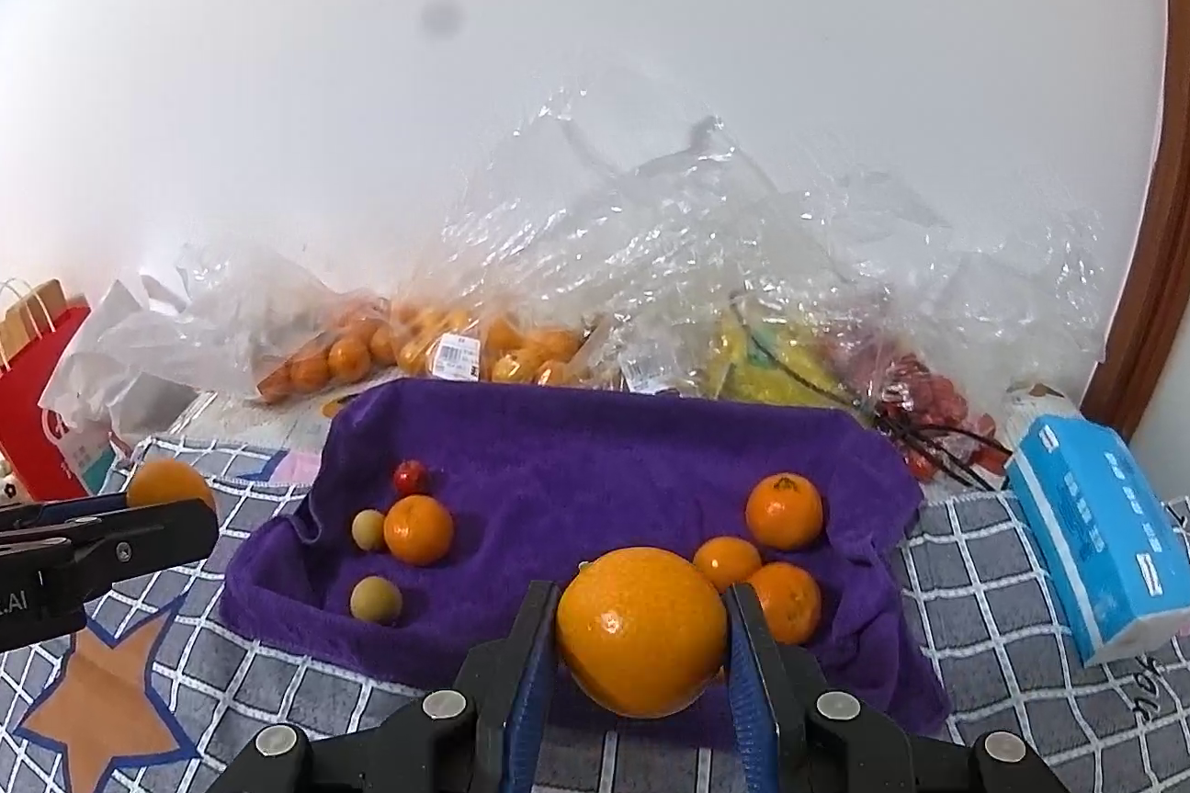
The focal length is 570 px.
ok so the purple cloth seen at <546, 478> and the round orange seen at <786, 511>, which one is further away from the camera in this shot The purple cloth
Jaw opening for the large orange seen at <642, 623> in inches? Approximately 1.2 inches
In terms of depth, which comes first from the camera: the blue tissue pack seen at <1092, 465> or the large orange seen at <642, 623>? The large orange
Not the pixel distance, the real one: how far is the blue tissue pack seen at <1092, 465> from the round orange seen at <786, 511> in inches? Approximately 8.0 inches
